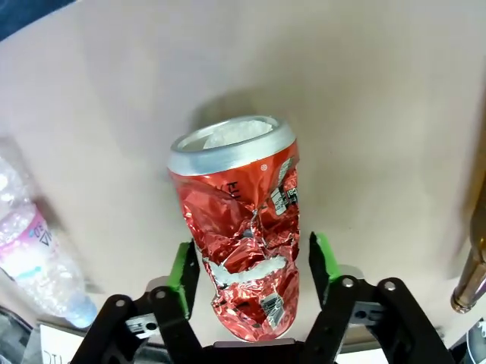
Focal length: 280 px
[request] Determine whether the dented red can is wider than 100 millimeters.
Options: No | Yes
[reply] No
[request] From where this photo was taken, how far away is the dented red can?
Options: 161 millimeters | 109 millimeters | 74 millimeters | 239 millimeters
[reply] 109 millimeters
